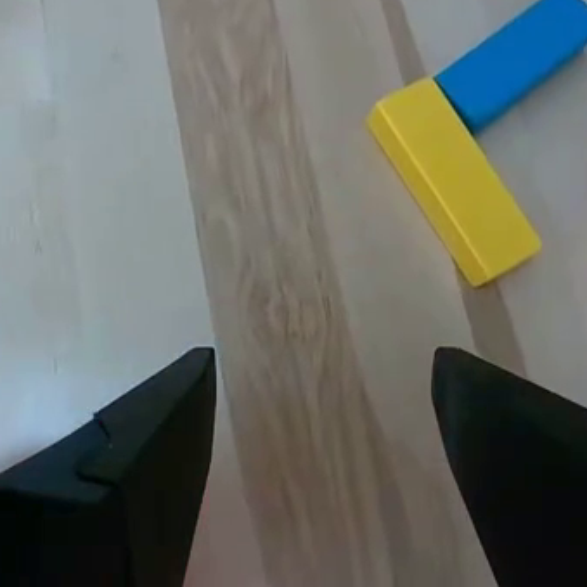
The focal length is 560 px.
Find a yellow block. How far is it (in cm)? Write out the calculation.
Pixel: (482, 225)
Edges: (394, 93), (509, 268)
Size in the image = √((509 − 394)² + (268 − 93)²) = 209 px
Physical size ≈ 7.4 cm
Depth = focal length × physical size / size in the image = 560 × 7.4 / 209 = 19.8 cm
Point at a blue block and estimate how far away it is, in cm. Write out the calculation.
Pixel: (539, 40)
Edges: (501, 28), (541, 82)
Size in the image = √((541 − 501)² + (82 − 28)²) = 67 px
Physical size ≈ 2.6 cm
Depth = focal length × physical size / size in the image = 560 × 2.6 / 67 = 21.7 cm
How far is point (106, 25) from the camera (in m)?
0.212
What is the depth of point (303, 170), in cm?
20.7
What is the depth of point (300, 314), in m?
0.194
